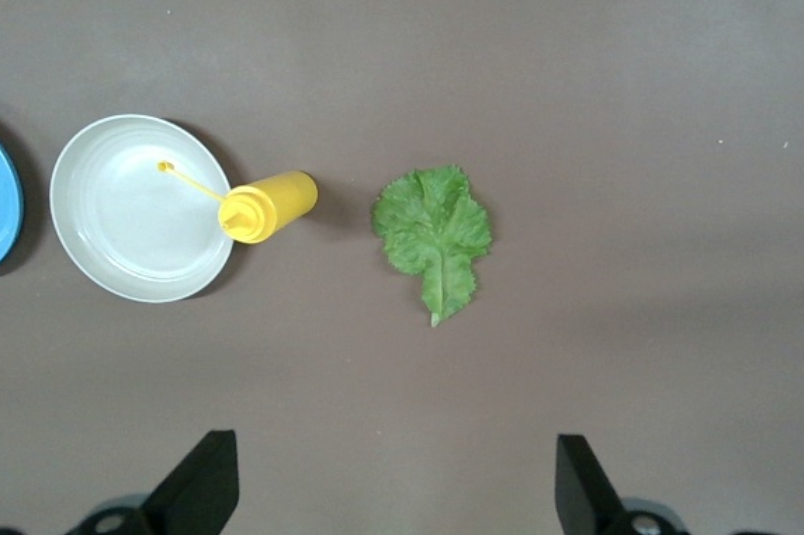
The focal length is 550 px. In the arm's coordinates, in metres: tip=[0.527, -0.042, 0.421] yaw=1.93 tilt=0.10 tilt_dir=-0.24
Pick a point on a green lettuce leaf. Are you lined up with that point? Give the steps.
Green lettuce leaf: at (432, 226)
Going straight down, the gripper lands at: (445, 230)
Gap right in the image ≈ -0.013 m
Gap up in the image ≈ 0.004 m
Image right, in the arm's axes = (cos(yaw), sin(yaw)) = (cos(1.93), sin(1.93)) = (-0.352, 0.936)
Image up, in the arm's axes = (-sin(yaw), cos(yaw)) = (-0.936, -0.352)
Move = gap right × image right + gap up × image up = -0.013 × (-0.352, 0.936) + 0.004 × (-0.936, -0.352) = (0.001, -0.014) m
Goal = tip + move = (0.527, -0.042) + (0.001, -0.014) = (0.528, -0.056) m
Length of the move = √(0.001² + (-0.014)²) = 0.014 m
Lined up (within 0.02 m)? 0.014 < 0.02, so yes
